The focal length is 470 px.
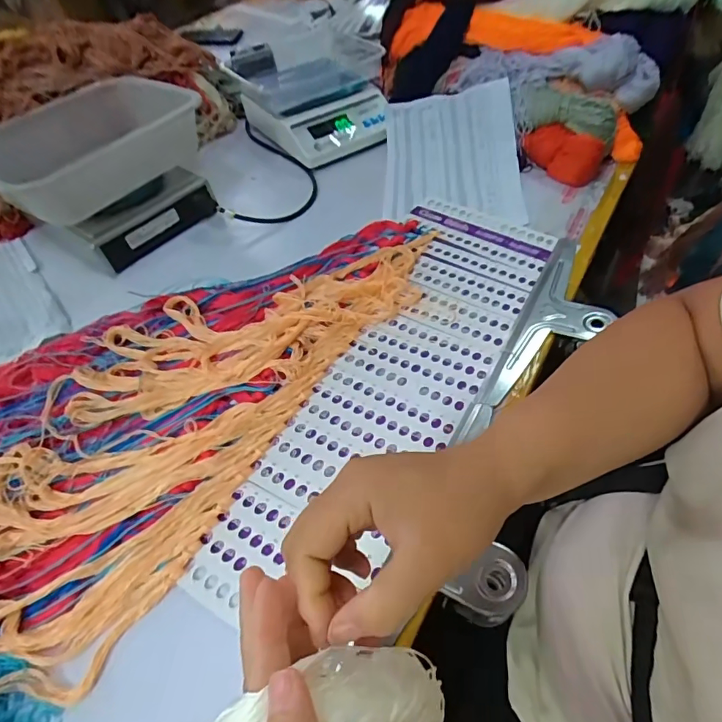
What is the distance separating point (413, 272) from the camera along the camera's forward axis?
60.2 cm

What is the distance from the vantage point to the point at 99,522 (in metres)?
0.43

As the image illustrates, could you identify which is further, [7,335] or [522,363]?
[7,335]

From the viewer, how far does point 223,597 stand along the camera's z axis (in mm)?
386

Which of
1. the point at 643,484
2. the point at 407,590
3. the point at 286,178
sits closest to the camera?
the point at 407,590

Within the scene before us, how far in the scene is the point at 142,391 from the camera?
0.52 m

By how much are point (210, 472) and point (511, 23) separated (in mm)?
799

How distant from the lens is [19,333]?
2.018ft

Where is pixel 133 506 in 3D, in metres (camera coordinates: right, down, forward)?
(-0.197, 0.128, 0.433)

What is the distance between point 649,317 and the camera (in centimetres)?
31.7

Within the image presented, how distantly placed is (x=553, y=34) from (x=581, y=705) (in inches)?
34.22

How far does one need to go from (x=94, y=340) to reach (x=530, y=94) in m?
0.69

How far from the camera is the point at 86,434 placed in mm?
499

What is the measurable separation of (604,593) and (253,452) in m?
0.32

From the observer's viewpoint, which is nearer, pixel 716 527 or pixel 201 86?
pixel 716 527

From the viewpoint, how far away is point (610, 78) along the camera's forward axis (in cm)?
65.7

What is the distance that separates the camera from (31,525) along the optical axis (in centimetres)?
43.7

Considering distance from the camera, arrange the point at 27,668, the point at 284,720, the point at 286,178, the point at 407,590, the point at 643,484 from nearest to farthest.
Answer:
the point at 284,720, the point at 407,590, the point at 643,484, the point at 27,668, the point at 286,178

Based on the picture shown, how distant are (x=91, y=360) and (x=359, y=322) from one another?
30.0 cm

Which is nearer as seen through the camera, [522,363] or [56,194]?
[522,363]

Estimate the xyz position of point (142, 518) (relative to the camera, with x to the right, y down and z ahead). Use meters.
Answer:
(-0.186, 0.137, 0.426)

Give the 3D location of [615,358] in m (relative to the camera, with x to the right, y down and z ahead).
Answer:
(0.178, -0.002, 0.309)

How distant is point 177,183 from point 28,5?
0.74 meters
